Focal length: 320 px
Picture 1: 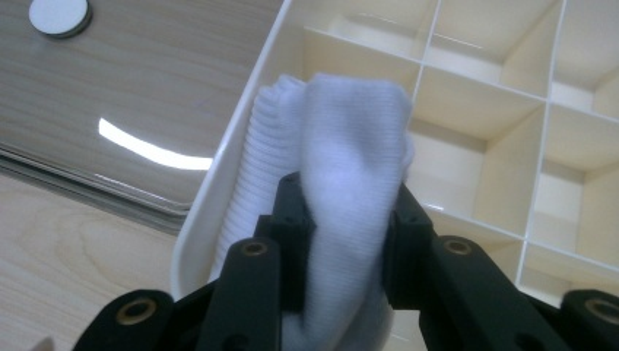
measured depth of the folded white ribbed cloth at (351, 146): 9 centimeters.
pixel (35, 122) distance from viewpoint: 19 centimeters.
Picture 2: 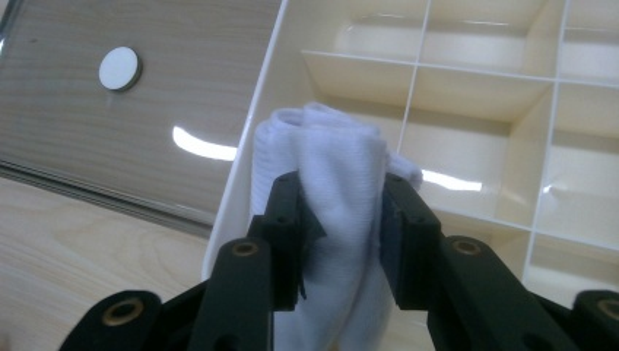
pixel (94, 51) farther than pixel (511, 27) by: 7 centimeters.
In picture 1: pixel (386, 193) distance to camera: 8 centimeters.
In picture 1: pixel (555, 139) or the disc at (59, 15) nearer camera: Pixel (555, 139).
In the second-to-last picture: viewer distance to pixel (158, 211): 17 centimeters.
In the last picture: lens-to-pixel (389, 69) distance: 16 centimeters.
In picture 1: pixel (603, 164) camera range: 17 centimeters.
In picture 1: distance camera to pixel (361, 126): 9 centimeters.
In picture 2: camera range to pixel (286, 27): 15 centimeters.
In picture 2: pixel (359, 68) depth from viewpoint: 16 centimeters.
